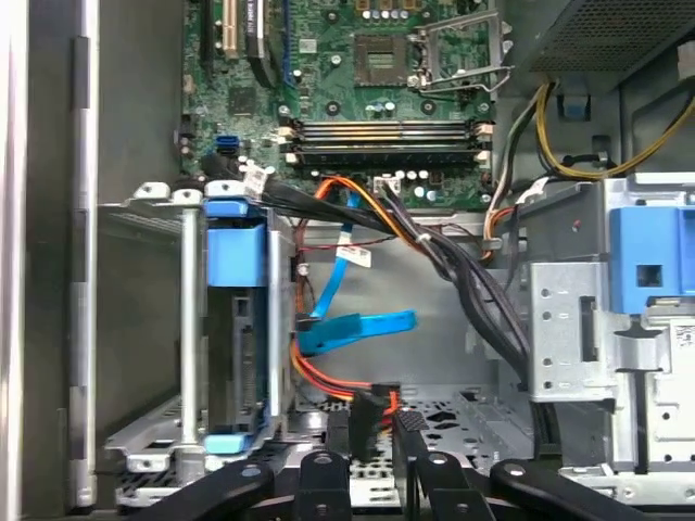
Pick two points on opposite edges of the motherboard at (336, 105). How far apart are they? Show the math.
Actual size ≈ 24.3 cm
Edge pixels: (184, 105), (493, 105)
Size in pixels = 493 - 184 = 309 px
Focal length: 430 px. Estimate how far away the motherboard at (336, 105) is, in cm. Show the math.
Distance from the camera = focal length × actual size / size in pixels = 430 × 24.3 / 309 = 33.8 cm
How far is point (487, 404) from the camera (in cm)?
32.5
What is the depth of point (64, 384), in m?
0.18
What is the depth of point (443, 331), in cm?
34.8
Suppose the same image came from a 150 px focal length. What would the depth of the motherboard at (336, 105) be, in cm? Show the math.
Distance from the camera = focal length × actual size / size in pixels = 150 × 24.3 / 309 = 11.8 cm
